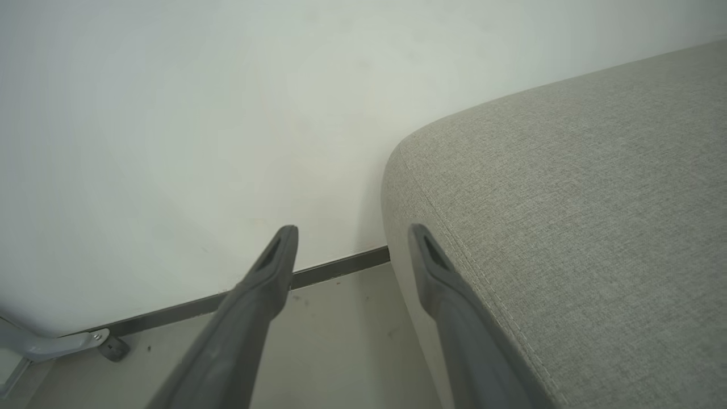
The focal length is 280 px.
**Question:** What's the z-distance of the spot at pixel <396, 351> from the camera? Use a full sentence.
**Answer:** The depth of the spot at pixel <396, 351> is 53 centimeters.

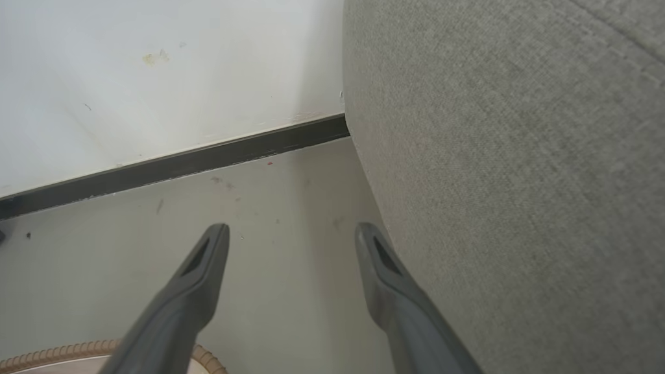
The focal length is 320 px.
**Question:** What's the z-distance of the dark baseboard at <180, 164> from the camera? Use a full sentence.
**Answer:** The depth of the dark baseboard at <180, 164> is 58 centimeters.

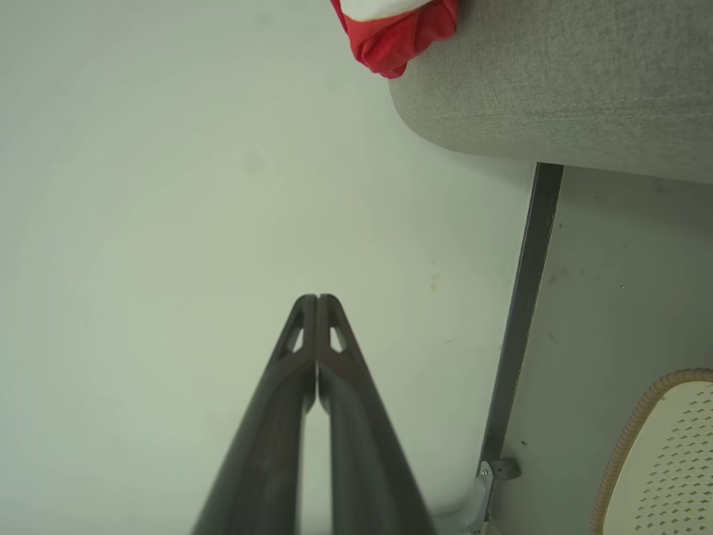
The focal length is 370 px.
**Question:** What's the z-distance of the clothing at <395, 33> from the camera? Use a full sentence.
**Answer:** The depth of the clothing at <395, 33> is 22 centimeters.

